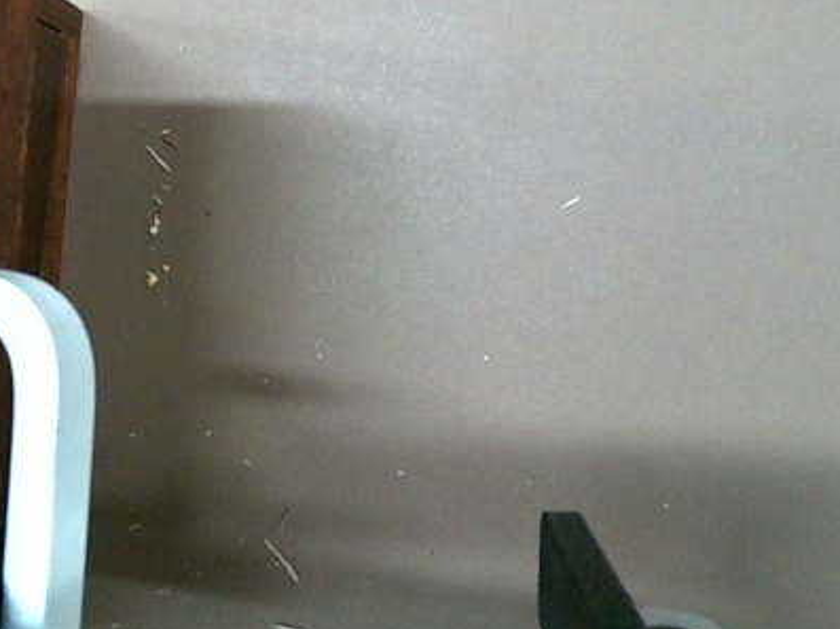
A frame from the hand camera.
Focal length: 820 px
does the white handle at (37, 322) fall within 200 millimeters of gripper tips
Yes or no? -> Yes
